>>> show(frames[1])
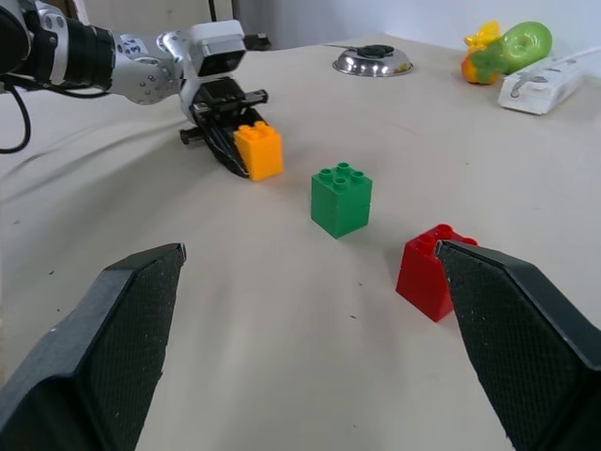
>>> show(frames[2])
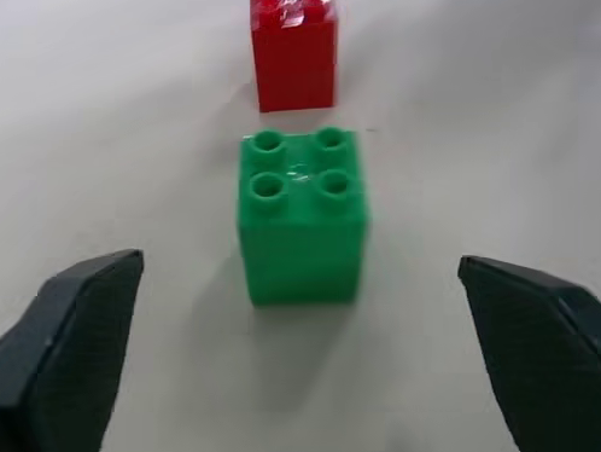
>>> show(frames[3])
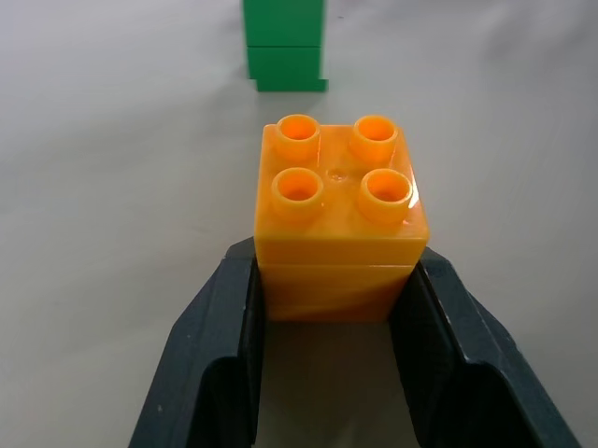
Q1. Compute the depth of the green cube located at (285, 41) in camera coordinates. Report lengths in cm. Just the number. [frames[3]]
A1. 14.2

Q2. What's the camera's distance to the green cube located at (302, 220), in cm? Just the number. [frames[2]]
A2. 11.9

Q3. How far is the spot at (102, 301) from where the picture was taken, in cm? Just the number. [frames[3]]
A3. 9.5

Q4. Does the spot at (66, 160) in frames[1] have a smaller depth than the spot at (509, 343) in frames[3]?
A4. No

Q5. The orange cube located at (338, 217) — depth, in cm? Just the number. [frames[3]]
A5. 7.1

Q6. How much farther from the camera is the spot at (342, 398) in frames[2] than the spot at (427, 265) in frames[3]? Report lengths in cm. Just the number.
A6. 4.4

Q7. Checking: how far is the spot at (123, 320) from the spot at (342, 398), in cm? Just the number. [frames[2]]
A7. 6.1

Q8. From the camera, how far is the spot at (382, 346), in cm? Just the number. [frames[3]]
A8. 7.9

